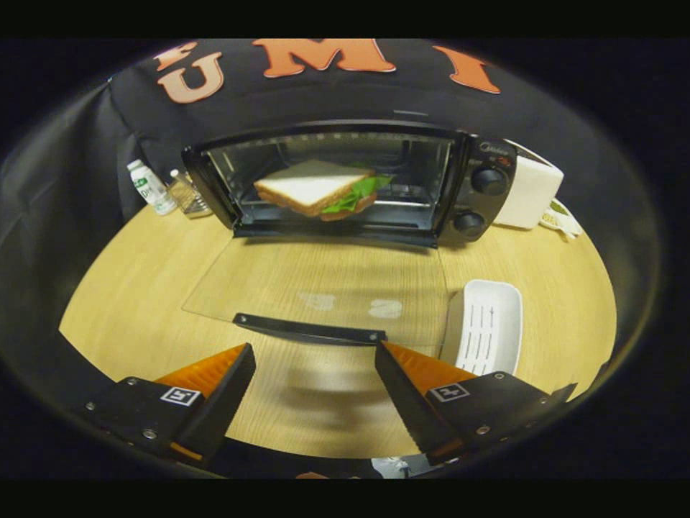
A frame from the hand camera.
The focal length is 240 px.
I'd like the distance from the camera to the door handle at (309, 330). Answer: 20.3 cm
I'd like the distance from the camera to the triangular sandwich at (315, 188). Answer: 25.2 cm
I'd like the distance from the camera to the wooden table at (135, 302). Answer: 26.9 cm
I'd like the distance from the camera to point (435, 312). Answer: 22.1 cm
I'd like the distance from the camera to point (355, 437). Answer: 15.2 cm
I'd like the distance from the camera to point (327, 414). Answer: 16.9 cm
